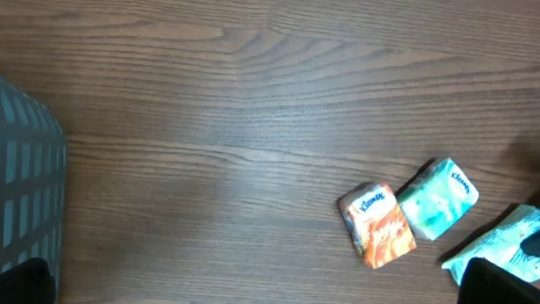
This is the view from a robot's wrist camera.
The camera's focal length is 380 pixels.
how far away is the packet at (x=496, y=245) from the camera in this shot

41.7 centimeters

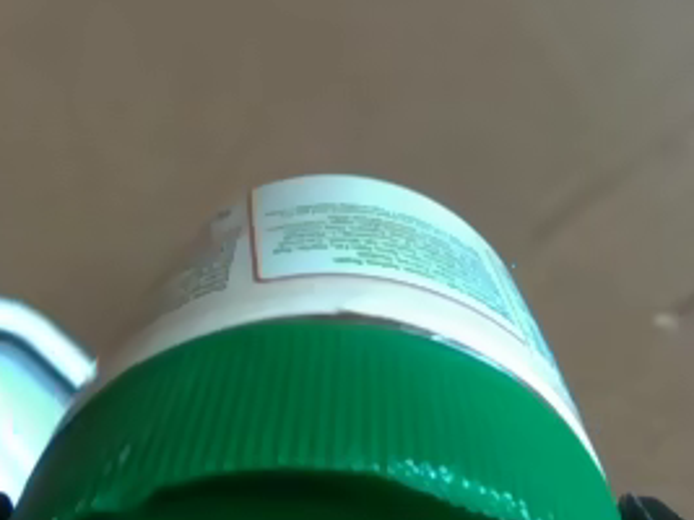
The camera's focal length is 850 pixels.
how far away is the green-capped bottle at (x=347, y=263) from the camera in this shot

9.0 centimeters

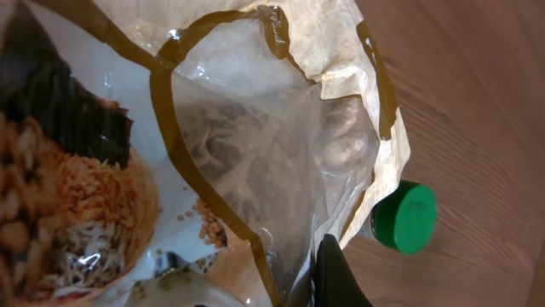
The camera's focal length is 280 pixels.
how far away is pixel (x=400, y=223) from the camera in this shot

24.5 centimeters

